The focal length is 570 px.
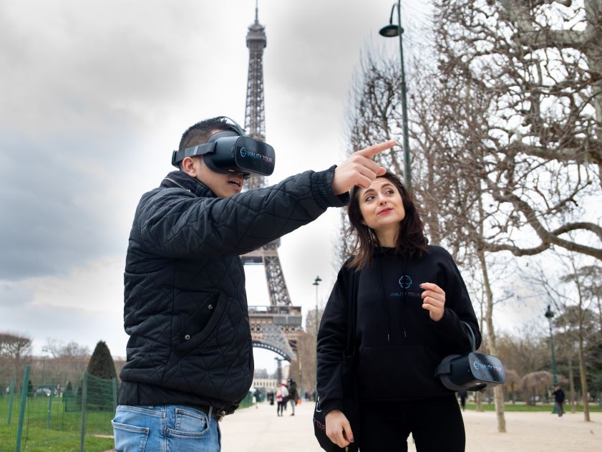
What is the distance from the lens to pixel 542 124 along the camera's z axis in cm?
775

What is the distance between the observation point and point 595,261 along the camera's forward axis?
26.5m

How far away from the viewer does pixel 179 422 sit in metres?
1.78

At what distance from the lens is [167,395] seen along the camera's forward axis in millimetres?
1783

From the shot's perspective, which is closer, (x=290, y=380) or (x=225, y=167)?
(x=225, y=167)

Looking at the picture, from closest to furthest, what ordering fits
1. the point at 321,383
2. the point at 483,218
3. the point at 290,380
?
1. the point at 321,383
2. the point at 483,218
3. the point at 290,380

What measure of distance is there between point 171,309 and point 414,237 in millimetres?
1351

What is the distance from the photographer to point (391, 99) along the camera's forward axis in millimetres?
17282

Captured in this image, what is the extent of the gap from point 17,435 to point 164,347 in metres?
7.36

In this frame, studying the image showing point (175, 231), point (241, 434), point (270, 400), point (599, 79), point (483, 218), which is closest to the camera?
point (175, 231)

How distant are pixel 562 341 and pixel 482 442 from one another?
2591cm

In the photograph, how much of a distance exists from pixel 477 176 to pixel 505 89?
1.35m

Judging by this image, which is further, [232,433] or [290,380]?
[290,380]

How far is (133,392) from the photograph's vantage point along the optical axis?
5.98 ft

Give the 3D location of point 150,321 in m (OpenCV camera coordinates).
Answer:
(-0.48, 0.30, 1.81)

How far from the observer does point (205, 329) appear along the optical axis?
180cm

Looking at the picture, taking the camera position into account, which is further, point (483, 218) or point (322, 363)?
point (483, 218)

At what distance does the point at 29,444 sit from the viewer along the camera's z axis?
30.4 ft

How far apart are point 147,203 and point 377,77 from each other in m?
16.4

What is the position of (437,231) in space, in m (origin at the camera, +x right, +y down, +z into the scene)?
(2.80, 0.12, 11.72)

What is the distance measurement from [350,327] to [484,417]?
2199cm

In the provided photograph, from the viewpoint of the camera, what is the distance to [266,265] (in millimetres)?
60115

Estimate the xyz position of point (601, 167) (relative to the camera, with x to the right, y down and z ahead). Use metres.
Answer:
(4.60, -0.90, 8.69)
